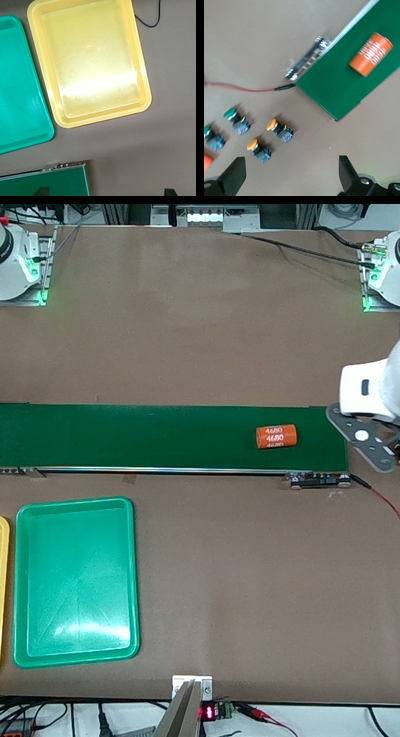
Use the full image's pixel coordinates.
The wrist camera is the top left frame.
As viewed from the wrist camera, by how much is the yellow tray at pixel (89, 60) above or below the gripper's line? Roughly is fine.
up 7 in
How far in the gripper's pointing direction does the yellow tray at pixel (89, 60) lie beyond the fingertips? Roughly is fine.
approx. 15 in
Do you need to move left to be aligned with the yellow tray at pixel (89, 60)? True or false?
true
